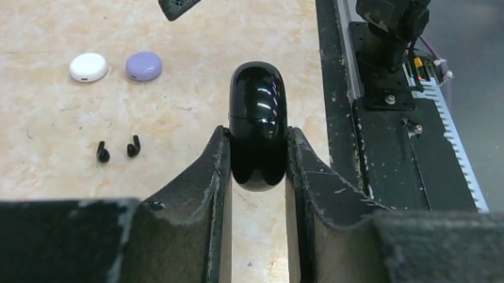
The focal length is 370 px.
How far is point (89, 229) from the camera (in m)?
0.034
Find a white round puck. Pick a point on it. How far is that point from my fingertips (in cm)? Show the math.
Where the fingertips would meet: at (262, 137), depth ~ 14.9 cm
White round puck: at (89, 68), depth ~ 49.9 cm
Ahead = object depth - fingertip depth = 49.9 - 14.9 = 35.0 cm
Right of the fingertips ~ -23.4 cm
Down from the fingertips ~ -4.9 cm
Straight-line distance = sqrt(ahead**2 + right**2 + down**2) = sqrt(35.0**2 + (-23.4)**2 + (-4.9)**2) = 42.4 cm
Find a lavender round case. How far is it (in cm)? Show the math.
Position in the image: (143, 66)
Edge pixels: (126, 66), (161, 66)
Size in pixels = 161 - 126 = 35 px
True size ~ 4.7 cm
Depth = focal length * true size / size in pixels = 370 * 4.7 / 35 = 49.7 cm
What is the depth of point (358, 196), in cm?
9.0
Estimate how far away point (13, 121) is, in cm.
44.8
